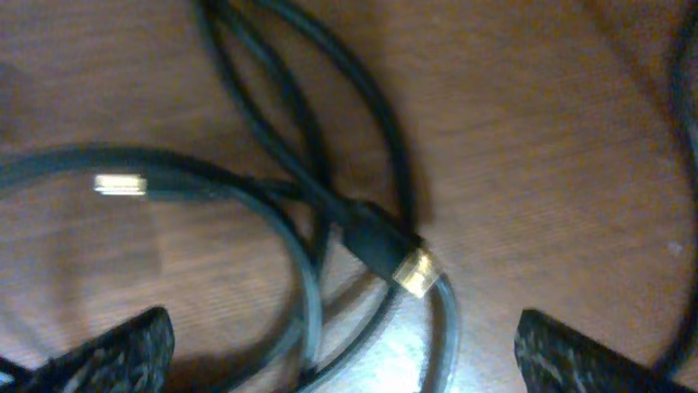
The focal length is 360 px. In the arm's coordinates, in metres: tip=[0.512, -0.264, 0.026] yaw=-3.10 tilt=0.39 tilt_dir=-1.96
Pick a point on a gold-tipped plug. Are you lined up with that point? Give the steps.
Gold-tipped plug: pixel (420, 261)
Going straight down, the gripper lands at: (332, 291)
Error right in the picture ≈ 0.026 m
Error up in the picture ≈ 0.014 m
Picture right, in the arm's axes = (cos(yaw), sin(yaw)) = (cos(-3.10), sin(-3.10)) = (-0.999, -0.042)
Picture up, in the arm's axes = (-sin(yaw), cos(yaw)) = (0.042, -0.999)
Move = error right × picture right + error up × picture up = 0.026 × (-0.999, -0.042) + 0.014 × (0.042, -0.999) = (-0.025, -0.015) m
Goal = tip + move = (0.512, -0.264) + (-0.025, -0.015) = (0.487, -0.279) m
Length of the move = √((-0.025)² + (-0.015)²) = 0.029 m
Lined up (within 0.02 m)? 0.029 ≥ 0.02, so no
